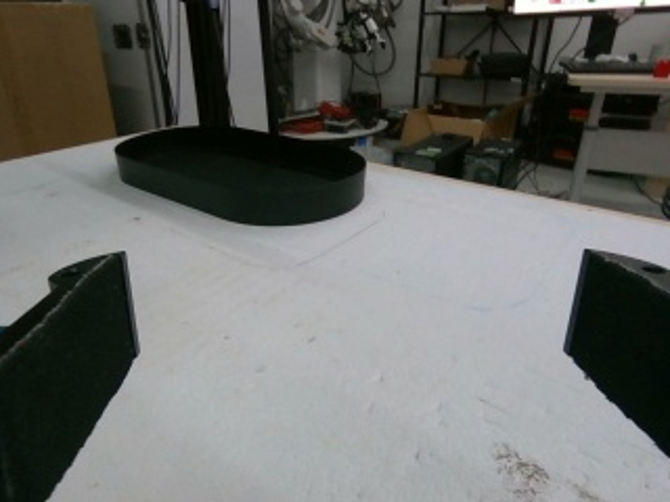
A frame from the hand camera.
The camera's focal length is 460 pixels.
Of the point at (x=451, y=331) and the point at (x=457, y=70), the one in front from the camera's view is the point at (x=451, y=331).
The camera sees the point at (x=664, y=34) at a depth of two hundred fifty-eight centimetres.
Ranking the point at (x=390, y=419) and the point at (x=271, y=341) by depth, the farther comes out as the point at (x=271, y=341).
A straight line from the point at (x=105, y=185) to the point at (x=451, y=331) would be thirty-eight centimetres long.
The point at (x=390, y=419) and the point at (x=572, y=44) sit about three hundred eighteen centimetres from each other.
